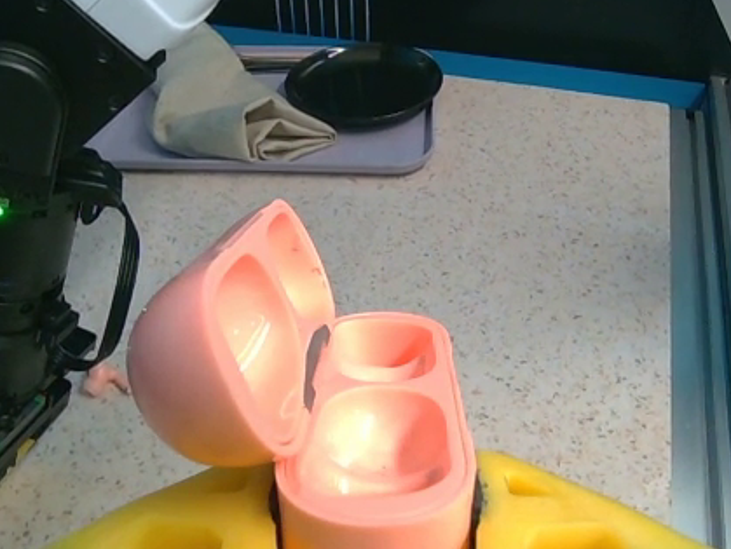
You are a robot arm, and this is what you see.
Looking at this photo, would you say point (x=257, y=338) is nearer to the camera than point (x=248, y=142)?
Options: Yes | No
Yes

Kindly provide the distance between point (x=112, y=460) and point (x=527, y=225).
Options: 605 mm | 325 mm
325 mm

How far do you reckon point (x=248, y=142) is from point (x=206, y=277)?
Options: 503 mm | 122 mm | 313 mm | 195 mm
503 mm

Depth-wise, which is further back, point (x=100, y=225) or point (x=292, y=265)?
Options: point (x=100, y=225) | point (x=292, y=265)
point (x=100, y=225)

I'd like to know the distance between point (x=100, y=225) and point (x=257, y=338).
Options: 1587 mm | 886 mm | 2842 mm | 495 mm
495 mm

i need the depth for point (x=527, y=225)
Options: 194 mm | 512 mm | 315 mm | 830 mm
512 mm

